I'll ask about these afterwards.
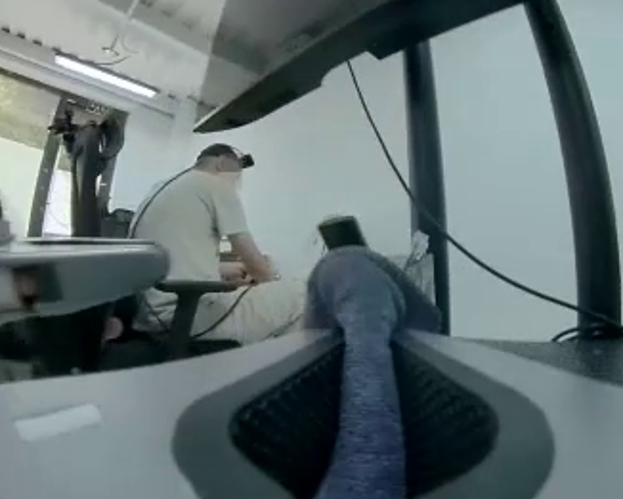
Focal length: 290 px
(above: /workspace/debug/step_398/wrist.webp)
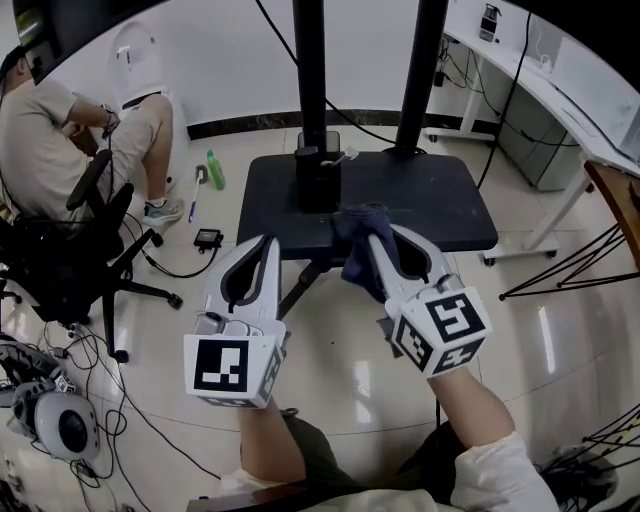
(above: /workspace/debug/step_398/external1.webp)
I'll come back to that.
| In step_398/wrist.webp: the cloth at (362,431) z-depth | 86 mm |
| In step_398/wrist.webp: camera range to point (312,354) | 92 mm |
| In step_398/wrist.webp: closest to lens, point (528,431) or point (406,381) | point (528,431) |
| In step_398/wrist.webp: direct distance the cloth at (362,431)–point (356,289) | 48 mm |
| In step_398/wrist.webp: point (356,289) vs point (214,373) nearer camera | point (214,373) |
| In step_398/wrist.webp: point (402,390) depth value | 96 mm |
